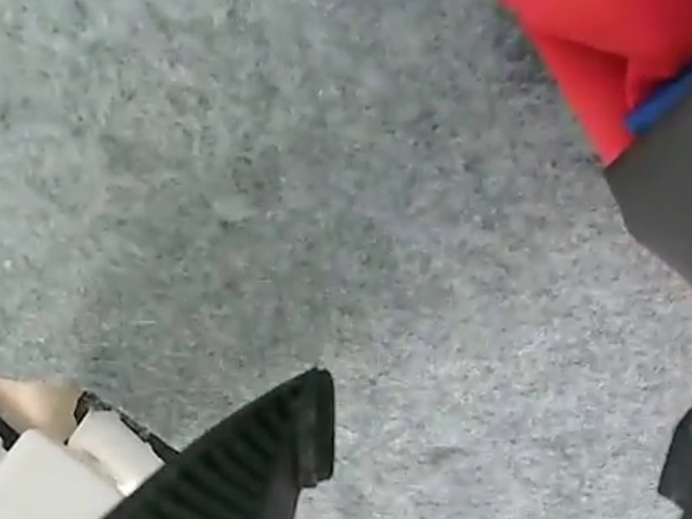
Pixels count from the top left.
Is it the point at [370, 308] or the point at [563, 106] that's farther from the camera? the point at [370, 308]
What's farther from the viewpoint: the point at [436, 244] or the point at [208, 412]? the point at [208, 412]
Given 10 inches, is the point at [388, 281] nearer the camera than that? yes
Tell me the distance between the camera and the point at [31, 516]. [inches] around 8.3 inches
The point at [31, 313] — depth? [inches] around 9.0 inches
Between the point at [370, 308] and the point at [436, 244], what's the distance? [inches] around 1.1 inches
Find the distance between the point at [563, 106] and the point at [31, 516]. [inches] around 7.1 inches
